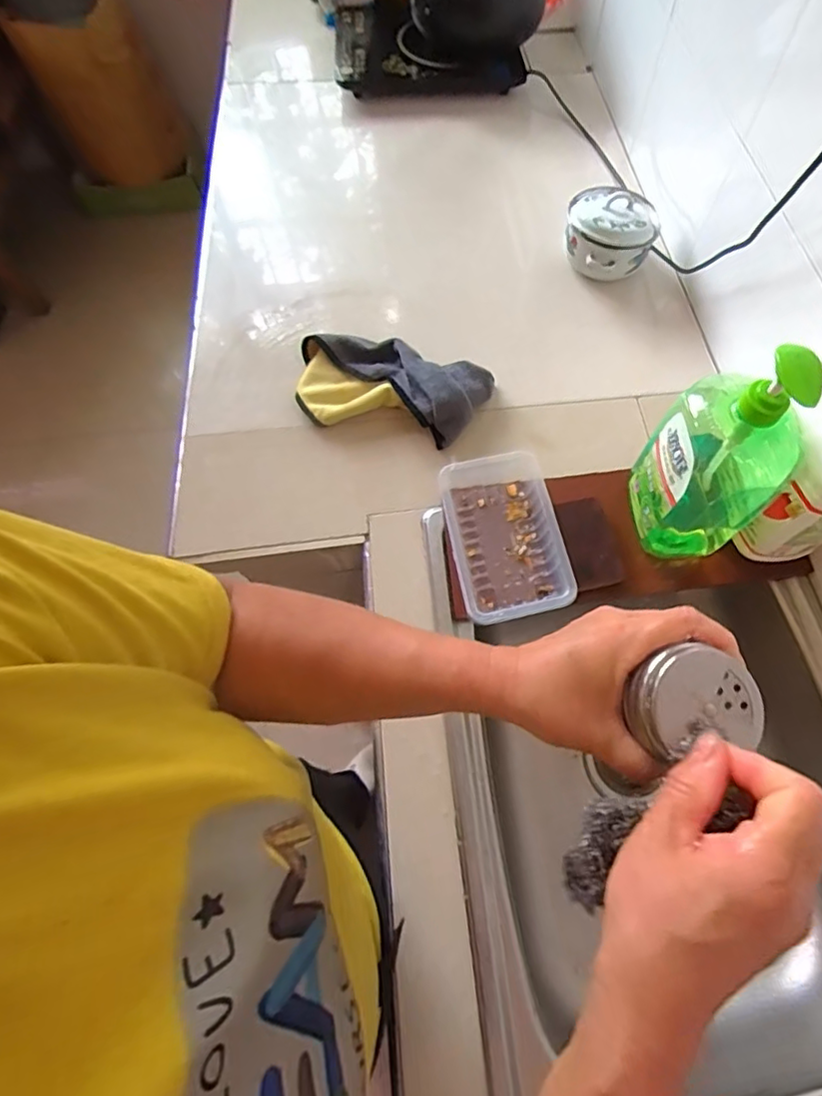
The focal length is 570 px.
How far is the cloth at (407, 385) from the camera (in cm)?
74.2
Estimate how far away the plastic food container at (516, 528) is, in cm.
64.8
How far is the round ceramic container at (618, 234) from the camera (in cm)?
85.7
